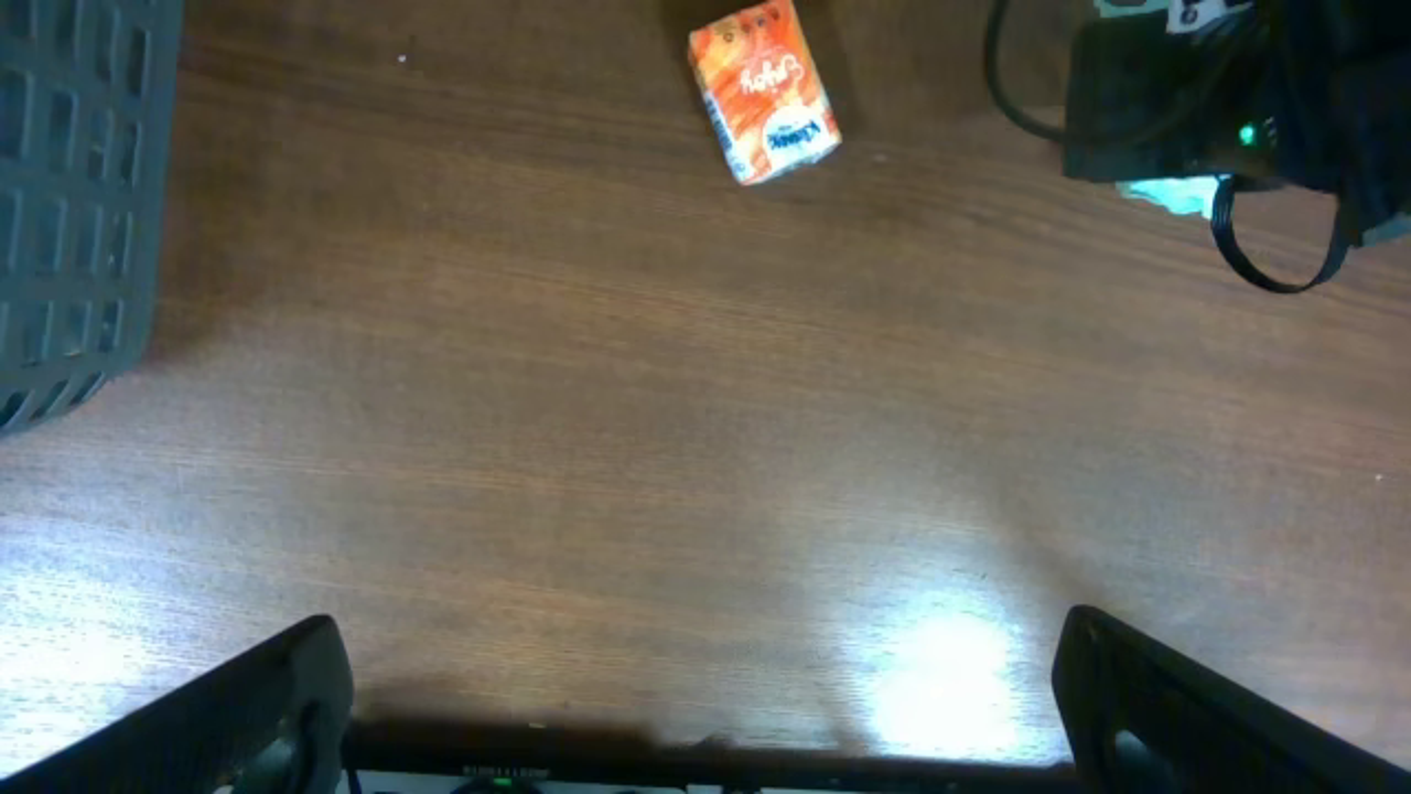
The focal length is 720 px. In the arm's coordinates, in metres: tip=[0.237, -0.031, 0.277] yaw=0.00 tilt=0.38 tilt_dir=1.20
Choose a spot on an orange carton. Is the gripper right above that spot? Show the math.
Orange carton: pixel (752, 62)
Going straight down, the gripper lands at: (625, 406)
Gap right in the picture ≈ 0.058 m
Gap up in the picture ≈ 0.169 m
Picture right, in the arm's axes = (cos(yaw), sin(yaw)) = (cos(0.00), sin(0.00)) = (1.000, 0.000)
Picture up, in the arm's axes = (-sin(yaw), cos(yaw)) = (0.000, 1.000)
Move = gap right · picture right + gap up · picture up = 0.058 · (1.000, 0.000) + 0.169 · (0.000, 1.000) = (0.058, 0.169) m
New position = tip + move = (0.237, -0.031) + (0.058, 0.169) = (0.295, 0.138) m
Distance to move = √(0.058² + 0.169²) = 0.179 m
Lined up (within 0.02 m)? 0.179 ≥ 0.02, so no
